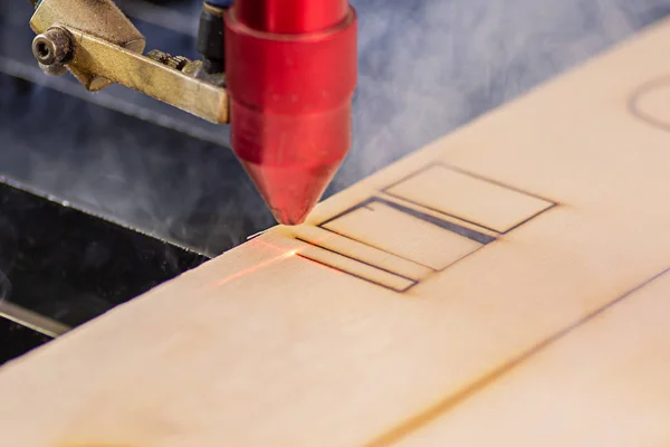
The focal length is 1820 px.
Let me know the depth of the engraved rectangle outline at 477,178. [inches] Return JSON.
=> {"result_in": 15.6}
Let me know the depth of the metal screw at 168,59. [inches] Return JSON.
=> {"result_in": 12.6}
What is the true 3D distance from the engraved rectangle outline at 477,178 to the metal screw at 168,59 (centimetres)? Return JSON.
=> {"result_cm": 9.9}
